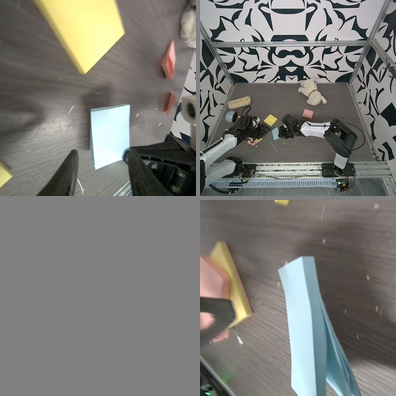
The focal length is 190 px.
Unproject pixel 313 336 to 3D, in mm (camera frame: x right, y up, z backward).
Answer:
(8, -16, -87)

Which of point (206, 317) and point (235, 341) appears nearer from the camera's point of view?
point (206, 317)

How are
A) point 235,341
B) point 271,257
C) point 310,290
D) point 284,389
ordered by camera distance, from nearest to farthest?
point 310,290
point 271,257
point 284,389
point 235,341

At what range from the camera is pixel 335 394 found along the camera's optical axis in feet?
0.47

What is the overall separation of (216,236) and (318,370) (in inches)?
7.54

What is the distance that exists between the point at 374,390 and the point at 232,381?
23.6 cm

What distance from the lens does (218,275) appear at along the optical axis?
21.0 cm

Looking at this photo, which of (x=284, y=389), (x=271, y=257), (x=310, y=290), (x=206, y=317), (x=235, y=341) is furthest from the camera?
(x=235, y=341)

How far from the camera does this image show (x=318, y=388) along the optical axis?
8.8cm

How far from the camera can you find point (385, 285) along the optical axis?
9.8 cm

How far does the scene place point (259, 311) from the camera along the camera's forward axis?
0.20 m

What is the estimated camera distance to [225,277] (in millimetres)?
208

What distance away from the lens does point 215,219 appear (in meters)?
0.22

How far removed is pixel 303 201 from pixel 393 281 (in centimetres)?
7.4

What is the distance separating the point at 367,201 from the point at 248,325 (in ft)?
0.55

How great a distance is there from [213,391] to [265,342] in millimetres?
209

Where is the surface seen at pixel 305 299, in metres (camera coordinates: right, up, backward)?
(0.004, -0.001, -0.090)

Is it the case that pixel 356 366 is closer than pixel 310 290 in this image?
No

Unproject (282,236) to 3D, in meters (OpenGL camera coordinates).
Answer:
(-0.011, 0.042, -0.148)

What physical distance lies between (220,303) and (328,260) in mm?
73

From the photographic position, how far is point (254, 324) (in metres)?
0.21

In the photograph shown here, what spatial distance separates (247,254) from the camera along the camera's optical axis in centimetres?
18.8

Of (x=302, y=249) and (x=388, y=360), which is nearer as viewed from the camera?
(x=388, y=360)
